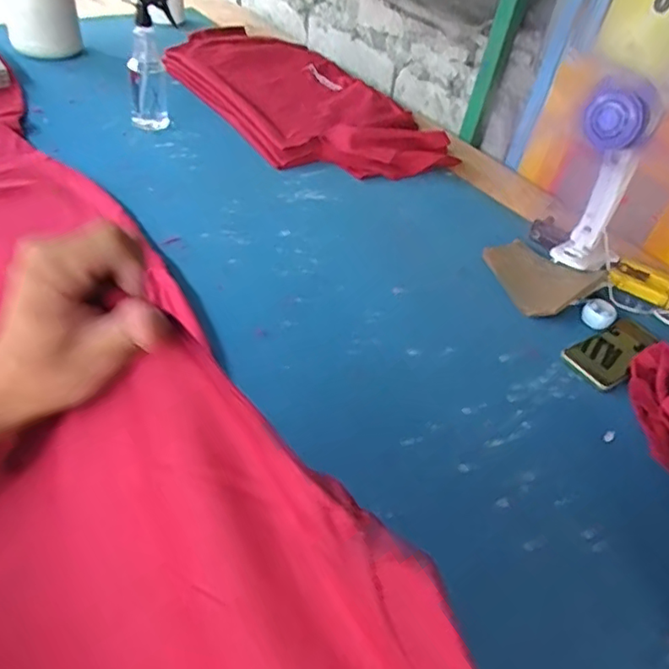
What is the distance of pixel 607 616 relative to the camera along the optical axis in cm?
55.0

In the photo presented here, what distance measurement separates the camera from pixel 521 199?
44.48 inches

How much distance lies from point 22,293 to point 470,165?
1.028 metres

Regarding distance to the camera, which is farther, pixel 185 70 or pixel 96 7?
pixel 96 7

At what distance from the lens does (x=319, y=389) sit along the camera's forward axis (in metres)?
0.705

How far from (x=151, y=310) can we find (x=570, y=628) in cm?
50.0

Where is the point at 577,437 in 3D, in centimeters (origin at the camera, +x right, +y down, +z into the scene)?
(29.0, 12.3, 69.4)

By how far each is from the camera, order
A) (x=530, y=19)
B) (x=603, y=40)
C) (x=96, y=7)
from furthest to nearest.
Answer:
(x=96, y=7) → (x=530, y=19) → (x=603, y=40)

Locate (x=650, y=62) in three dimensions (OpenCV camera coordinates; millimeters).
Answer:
(552, -475, 1004)

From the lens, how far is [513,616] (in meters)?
0.548

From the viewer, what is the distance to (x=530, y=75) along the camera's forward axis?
129.4 centimetres

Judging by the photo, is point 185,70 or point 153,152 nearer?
point 153,152

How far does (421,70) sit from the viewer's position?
146.5 cm

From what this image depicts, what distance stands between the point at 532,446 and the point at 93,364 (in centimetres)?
54.3

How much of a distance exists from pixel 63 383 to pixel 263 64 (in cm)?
130.7

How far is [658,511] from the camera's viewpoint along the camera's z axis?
2.063 feet

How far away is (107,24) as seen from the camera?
59.76 inches

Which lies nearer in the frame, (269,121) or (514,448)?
(514,448)

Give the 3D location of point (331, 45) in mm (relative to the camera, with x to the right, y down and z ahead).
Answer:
(-9, -847, 1682)

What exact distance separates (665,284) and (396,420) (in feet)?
1.720

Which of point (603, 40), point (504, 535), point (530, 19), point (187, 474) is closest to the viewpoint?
point (187, 474)

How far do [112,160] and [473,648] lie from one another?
3.119 ft

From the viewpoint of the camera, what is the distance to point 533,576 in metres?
0.571
